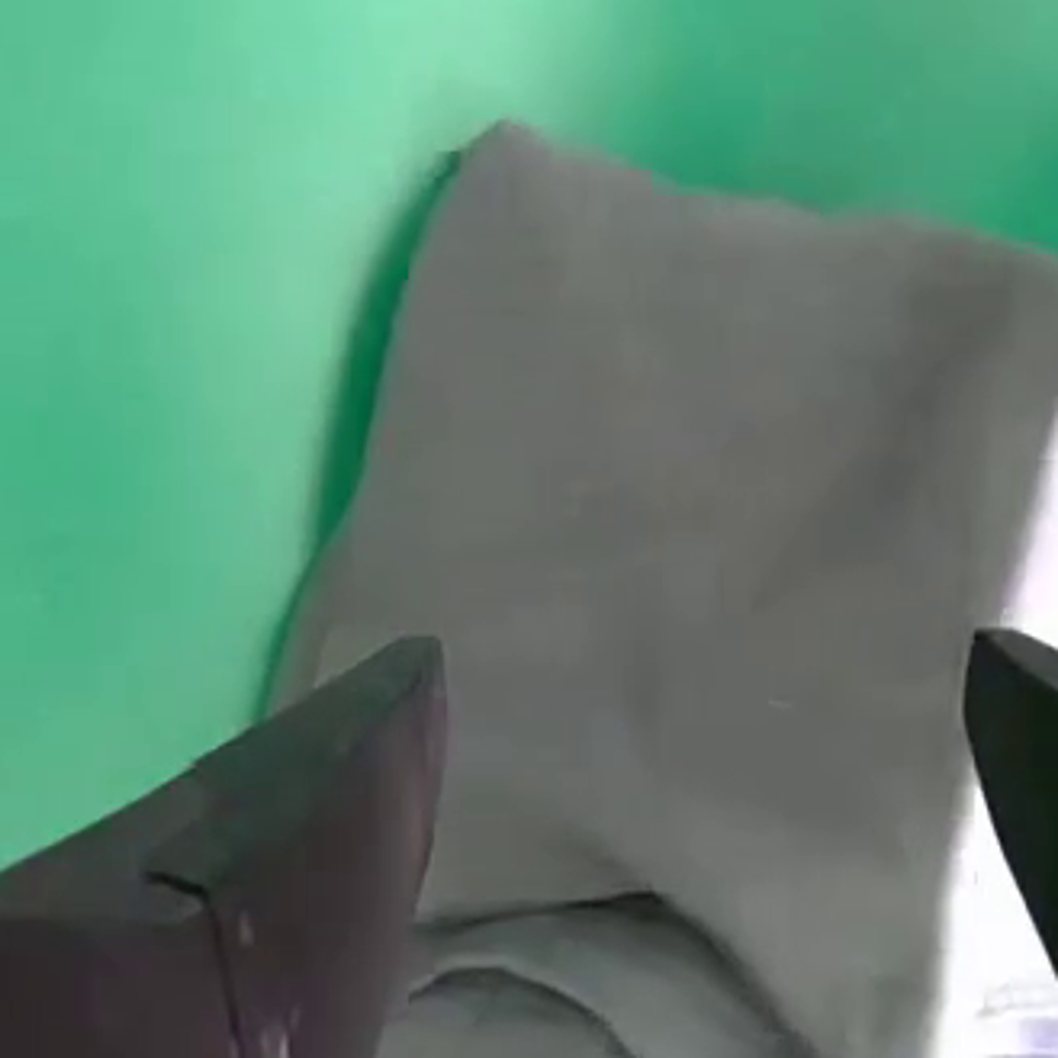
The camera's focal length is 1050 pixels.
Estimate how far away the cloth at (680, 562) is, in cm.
26.0
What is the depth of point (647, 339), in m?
0.267
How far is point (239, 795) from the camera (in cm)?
7.0
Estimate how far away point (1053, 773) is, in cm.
9.1
